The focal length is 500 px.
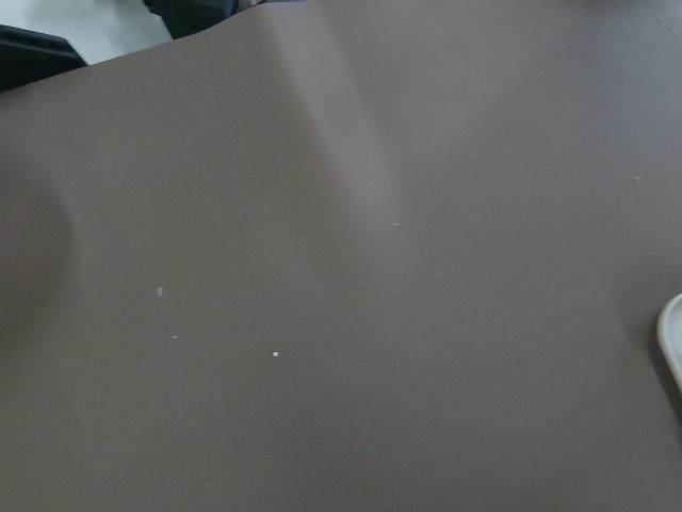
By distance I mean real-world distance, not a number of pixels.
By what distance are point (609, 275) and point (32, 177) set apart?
0.46 metres

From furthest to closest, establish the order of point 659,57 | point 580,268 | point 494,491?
1. point 659,57
2. point 580,268
3. point 494,491

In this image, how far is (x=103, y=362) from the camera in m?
0.37

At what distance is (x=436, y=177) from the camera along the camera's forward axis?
0.40 m

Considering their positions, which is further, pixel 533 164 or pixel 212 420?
pixel 533 164

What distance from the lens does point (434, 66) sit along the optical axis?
1.367 ft

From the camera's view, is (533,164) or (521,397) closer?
(521,397)

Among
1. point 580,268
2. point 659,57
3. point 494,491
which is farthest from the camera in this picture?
point 659,57

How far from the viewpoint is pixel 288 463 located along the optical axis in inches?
14.06

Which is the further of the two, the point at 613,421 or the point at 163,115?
the point at 163,115

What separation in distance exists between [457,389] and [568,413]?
3.31 inches

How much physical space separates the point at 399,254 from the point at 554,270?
12.2 centimetres

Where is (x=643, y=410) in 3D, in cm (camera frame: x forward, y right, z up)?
(37.0, 22.6, -11.3)

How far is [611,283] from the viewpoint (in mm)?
387

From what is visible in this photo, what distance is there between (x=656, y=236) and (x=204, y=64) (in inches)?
15.48

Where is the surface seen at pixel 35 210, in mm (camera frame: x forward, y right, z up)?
(386, -239, 38)

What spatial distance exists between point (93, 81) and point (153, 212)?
125 millimetres

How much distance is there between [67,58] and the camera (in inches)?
16.41

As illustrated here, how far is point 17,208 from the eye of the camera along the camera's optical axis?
1.267 ft

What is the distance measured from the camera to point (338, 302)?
1.243 ft

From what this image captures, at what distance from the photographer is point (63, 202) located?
15.28 inches

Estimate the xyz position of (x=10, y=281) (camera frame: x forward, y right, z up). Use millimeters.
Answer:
(376, -252, -17)

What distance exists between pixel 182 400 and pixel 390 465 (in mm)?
159
